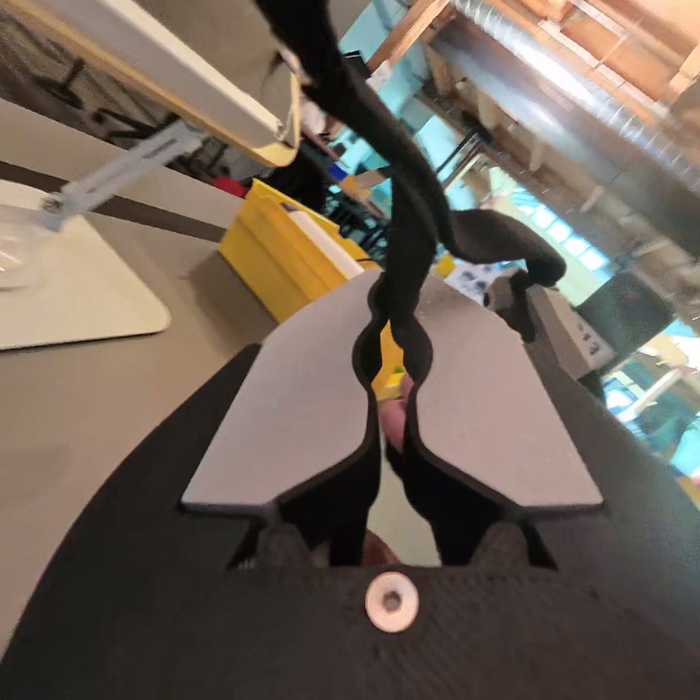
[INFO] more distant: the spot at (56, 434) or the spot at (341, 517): the spot at (56, 434)
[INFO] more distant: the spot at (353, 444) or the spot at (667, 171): the spot at (667, 171)
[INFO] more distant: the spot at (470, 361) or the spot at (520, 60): the spot at (520, 60)
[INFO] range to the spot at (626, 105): 122.5 inches
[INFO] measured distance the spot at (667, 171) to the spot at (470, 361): 186.3 inches
